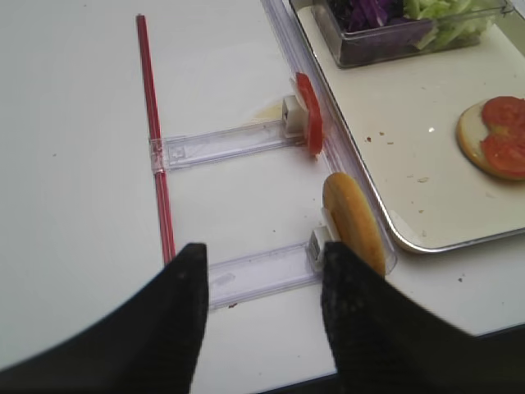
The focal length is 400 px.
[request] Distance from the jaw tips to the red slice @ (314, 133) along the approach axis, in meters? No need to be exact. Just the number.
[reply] 0.24
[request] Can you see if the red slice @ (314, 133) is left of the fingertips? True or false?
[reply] false
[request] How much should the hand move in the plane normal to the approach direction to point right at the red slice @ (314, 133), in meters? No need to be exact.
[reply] 0.05 right, 0.02 down
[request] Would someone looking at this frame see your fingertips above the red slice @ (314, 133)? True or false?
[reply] false
